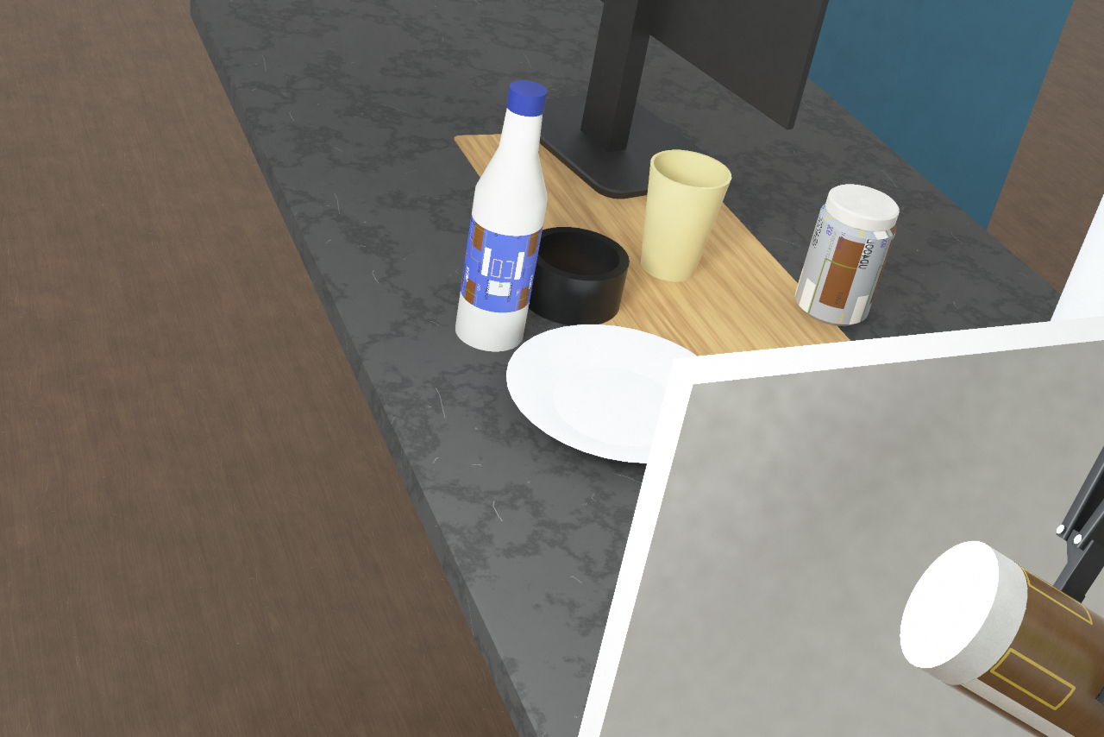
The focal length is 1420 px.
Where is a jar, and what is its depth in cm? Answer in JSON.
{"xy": [847, 255], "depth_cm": 129.9}
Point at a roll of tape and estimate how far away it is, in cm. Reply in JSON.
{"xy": [578, 291], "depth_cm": 125.4}
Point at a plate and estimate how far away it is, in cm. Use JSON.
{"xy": [594, 387], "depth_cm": 119.4}
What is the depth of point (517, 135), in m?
1.12
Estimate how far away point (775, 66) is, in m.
1.34
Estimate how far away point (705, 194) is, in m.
1.30
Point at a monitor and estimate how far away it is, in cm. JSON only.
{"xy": [705, 36], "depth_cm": 142.1}
